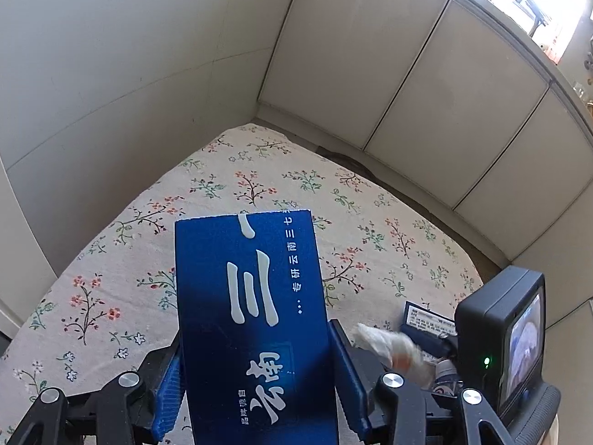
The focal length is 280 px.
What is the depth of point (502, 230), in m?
0.778
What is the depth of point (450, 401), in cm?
6.7
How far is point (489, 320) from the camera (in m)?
0.090
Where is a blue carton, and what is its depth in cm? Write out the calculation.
Location: (256, 357)
Edges: (182, 351), (328, 335)
Size in the image = √((328 − 182)² + (351 − 335)²) = 147 px
Physical size ≈ 5.3 cm
Distance from the camera = focal length × physical size / size in the image = 280 × 5.3 / 147 = 10.1 cm
